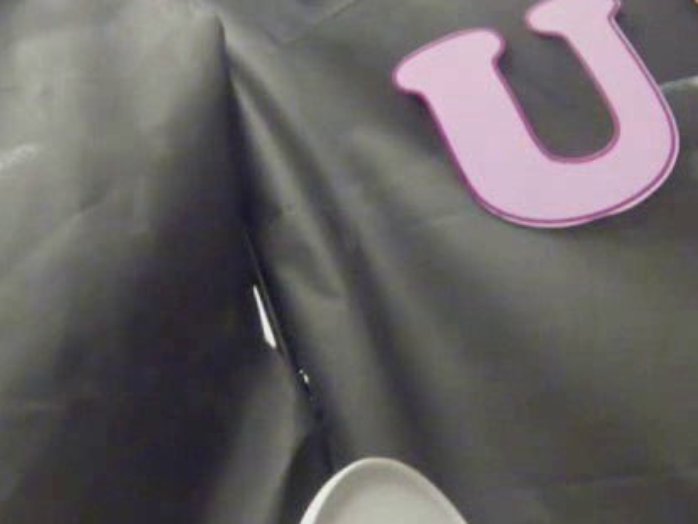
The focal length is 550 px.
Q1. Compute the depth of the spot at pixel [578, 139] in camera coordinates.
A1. About 574 millimeters.

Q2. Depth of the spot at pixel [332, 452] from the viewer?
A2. About 539 millimeters.

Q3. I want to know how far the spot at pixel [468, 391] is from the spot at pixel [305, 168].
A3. About 389 millimeters.

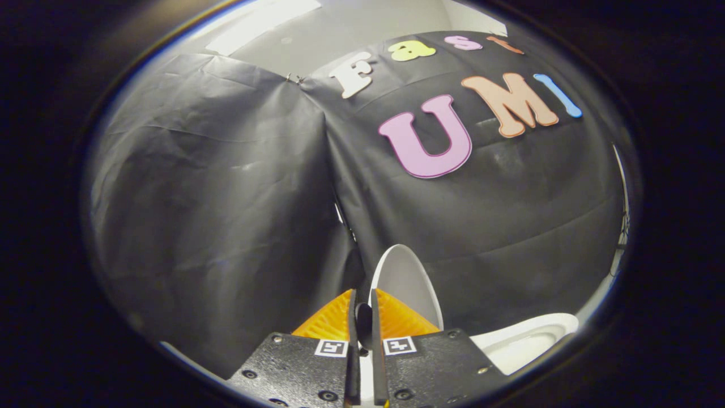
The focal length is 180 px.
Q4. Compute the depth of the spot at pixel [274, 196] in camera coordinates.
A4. About 458 millimeters.

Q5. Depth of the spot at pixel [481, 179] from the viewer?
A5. About 475 millimeters.

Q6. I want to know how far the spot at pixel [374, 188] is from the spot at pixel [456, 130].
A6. About 391 millimeters.

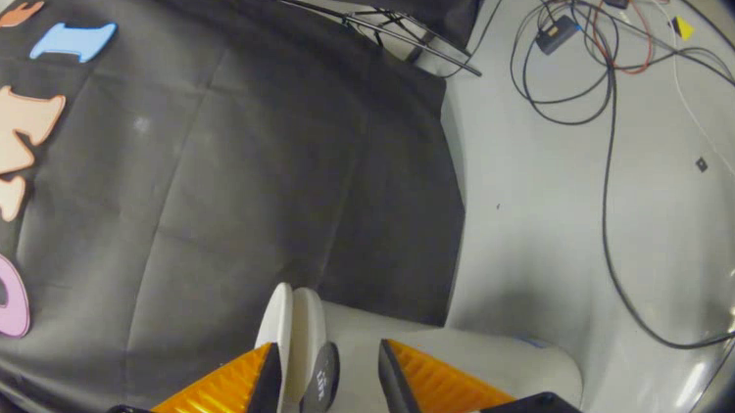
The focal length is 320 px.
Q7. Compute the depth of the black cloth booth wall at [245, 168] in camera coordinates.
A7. About 540 millimeters.

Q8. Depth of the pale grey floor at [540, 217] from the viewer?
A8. About 413 millimeters.

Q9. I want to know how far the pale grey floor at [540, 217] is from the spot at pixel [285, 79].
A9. About 559 millimeters.

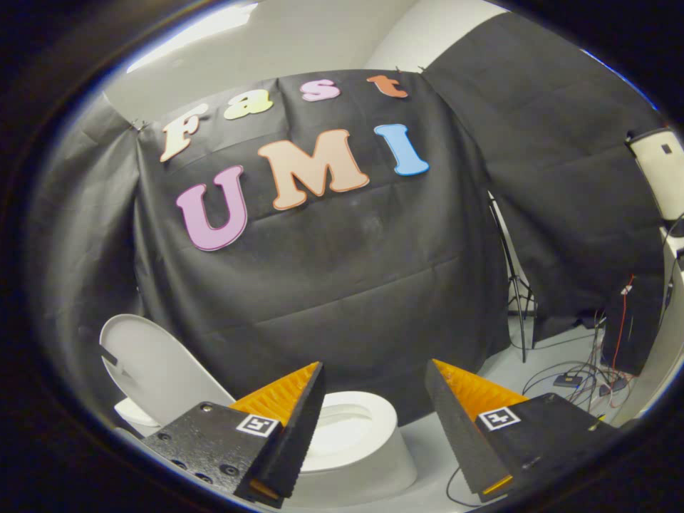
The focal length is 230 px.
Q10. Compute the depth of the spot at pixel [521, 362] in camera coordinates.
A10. About 583 millimeters.

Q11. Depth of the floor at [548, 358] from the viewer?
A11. About 498 millimeters.

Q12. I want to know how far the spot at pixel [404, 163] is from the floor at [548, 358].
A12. About 1041 millimeters.

